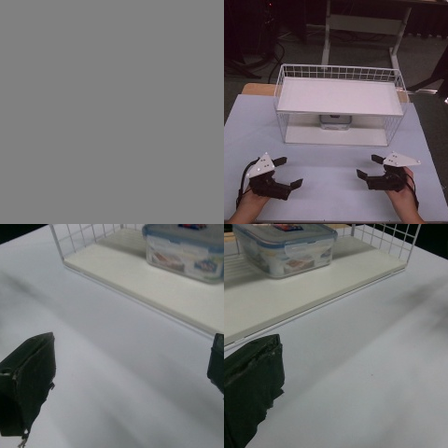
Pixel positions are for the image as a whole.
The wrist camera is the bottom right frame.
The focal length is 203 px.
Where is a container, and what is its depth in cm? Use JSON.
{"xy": [283, 246], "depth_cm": 24.6}
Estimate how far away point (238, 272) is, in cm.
27.0
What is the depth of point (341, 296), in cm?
29.5
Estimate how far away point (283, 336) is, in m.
0.221
